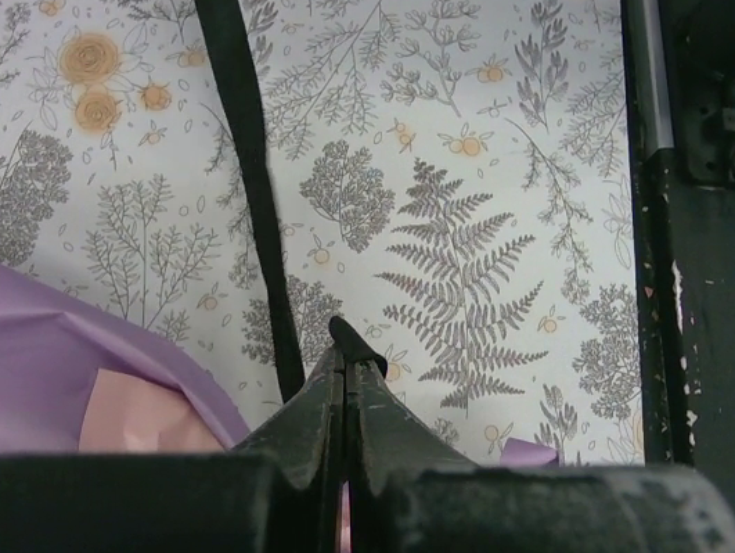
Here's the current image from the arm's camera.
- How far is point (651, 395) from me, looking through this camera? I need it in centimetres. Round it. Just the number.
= 32
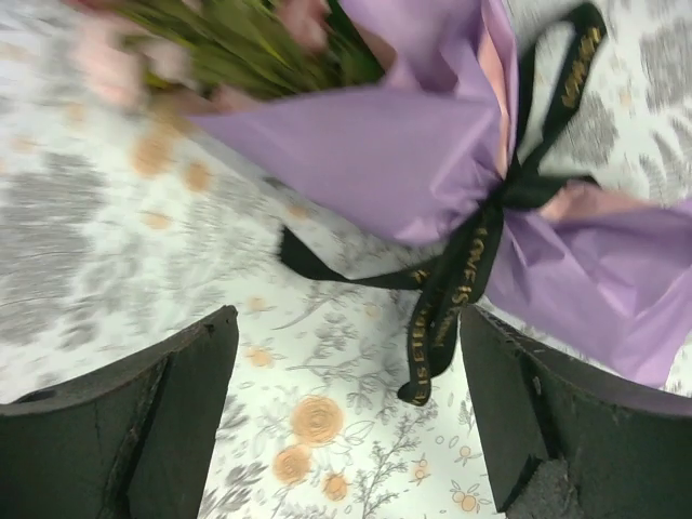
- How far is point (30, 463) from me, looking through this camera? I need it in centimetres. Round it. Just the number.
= 5
